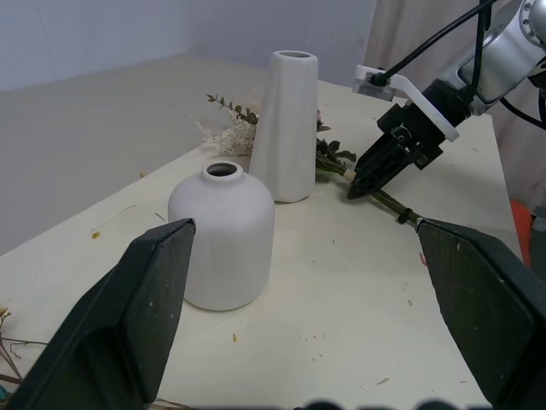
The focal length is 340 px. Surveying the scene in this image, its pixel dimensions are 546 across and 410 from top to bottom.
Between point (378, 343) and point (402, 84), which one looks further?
point (402, 84)

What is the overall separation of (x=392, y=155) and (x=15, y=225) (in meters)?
0.354

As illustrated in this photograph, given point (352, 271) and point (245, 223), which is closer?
point (245, 223)

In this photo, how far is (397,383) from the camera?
0.671ft

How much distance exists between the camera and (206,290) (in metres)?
0.220

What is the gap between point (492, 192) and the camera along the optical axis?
41.5 centimetres

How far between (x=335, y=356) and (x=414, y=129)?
22.3 cm

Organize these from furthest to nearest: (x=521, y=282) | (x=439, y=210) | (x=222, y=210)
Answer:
(x=439, y=210) → (x=222, y=210) → (x=521, y=282)

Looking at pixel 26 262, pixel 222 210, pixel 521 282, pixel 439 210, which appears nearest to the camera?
pixel 521 282

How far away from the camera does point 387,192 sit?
392mm

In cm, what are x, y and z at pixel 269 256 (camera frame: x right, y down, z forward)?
(-0.3, 3.6, 24.3)

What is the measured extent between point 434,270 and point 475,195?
1.227ft

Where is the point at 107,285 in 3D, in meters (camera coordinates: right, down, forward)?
(-0.032, 0.016, 0.066)

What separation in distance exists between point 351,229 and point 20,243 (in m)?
0.293

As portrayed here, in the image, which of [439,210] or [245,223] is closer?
[245,223]

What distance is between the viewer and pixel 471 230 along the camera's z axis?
0.268 ft

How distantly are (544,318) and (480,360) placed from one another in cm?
1.8

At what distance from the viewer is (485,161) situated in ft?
1.626

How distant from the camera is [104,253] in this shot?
27.6 centimetres

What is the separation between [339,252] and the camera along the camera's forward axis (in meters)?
0.300

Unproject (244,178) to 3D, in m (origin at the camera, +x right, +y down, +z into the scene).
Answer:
(-0.018, -0.018, 0.216)

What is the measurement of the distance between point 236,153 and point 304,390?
0.305 meters

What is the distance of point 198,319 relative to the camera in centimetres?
23.0
